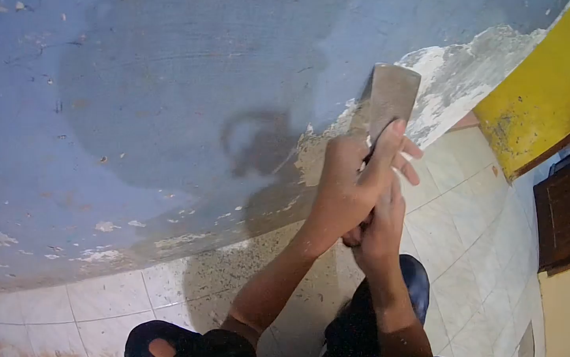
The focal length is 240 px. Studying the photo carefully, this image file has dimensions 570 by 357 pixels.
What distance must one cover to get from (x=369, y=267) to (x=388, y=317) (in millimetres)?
105

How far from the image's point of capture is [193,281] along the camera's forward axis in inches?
24.27

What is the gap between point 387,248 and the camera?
0.232 m

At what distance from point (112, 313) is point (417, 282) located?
80.3 cm

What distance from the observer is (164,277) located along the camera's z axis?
0.600m

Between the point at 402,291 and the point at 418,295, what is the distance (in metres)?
0.133

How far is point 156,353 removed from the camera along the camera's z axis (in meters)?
0.211

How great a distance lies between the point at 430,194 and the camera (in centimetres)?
96.9

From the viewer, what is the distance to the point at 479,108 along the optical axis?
4.649 ft

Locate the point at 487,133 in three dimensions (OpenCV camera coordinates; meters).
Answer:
(1.587, -0.355, 1.400)

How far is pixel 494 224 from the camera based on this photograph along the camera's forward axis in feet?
3.517

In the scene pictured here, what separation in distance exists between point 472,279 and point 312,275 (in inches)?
33.15

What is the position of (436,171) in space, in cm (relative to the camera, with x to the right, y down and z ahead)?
(76.0, -3.2, 105.9)

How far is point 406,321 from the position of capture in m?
0.267

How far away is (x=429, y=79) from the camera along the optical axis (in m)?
0.230

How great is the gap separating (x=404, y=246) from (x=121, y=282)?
0.968m

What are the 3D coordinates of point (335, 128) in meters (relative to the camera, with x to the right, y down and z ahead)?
(0.058, -0.058, 0.271)
